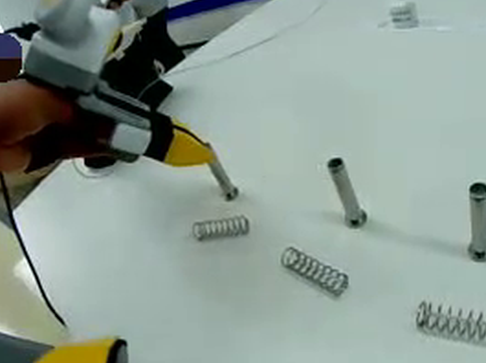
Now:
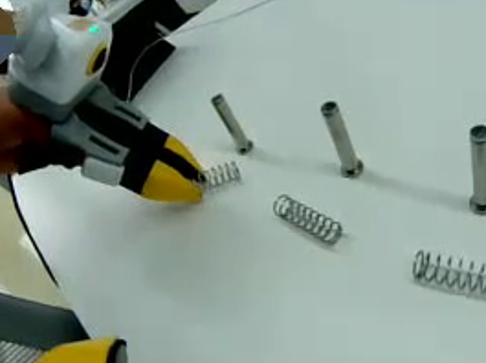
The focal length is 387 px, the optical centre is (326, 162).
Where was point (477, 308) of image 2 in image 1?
[476, 353]
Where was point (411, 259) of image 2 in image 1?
[415, 309]
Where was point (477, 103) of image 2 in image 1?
[473, 151]
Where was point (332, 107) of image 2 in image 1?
[338, 163]
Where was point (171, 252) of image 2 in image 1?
[182, 299]
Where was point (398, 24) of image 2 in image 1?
[394, 69]
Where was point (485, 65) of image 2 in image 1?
[479, 111]
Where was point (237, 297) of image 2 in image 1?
[251, 344]
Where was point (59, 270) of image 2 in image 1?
[67, 312]
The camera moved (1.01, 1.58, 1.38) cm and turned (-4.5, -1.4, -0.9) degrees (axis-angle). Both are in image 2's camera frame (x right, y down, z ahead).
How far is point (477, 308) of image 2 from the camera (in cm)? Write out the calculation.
Match in image 1: (476, 353)
Lens distortion: too large to triangulate
Depth by eye ≈ 17.8 cm
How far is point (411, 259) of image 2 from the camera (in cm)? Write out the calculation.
Match in image 1: (415, 309)
Lens distortion: too large to triangulate
Depth by eye ≈ 21.3 cm
